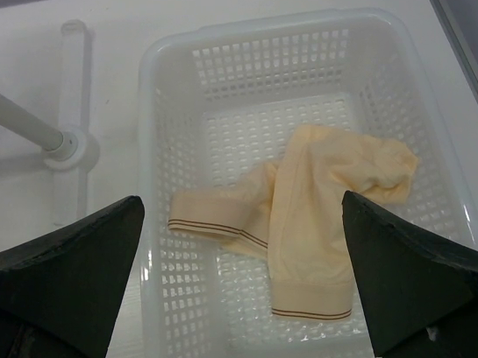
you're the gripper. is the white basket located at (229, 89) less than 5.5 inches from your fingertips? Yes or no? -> No.
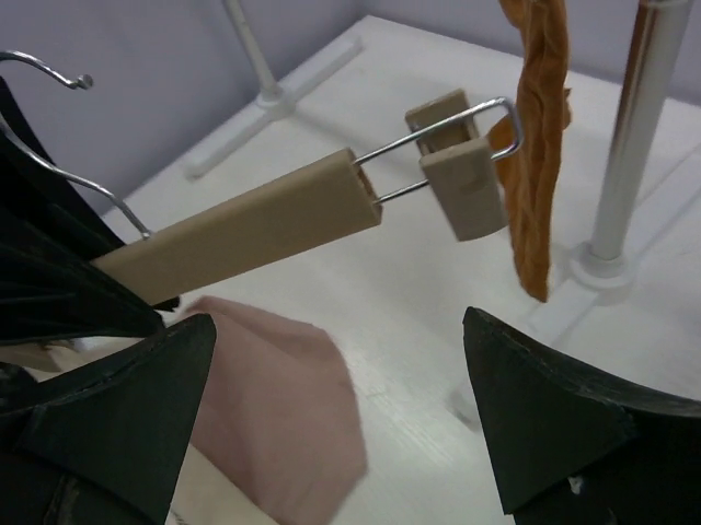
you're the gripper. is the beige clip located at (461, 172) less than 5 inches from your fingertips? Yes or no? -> Yes.
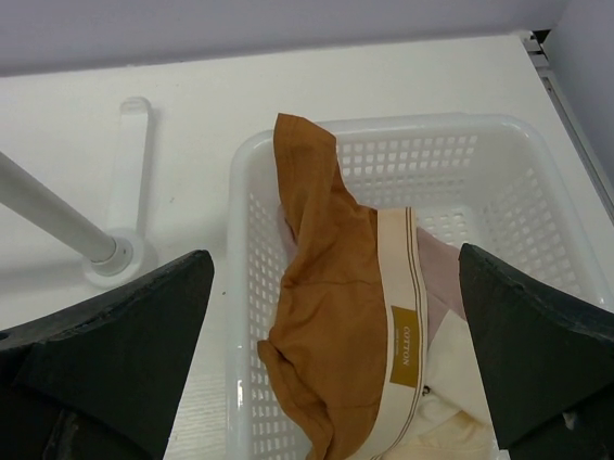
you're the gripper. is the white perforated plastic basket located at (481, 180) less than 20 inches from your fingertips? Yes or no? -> Yes.
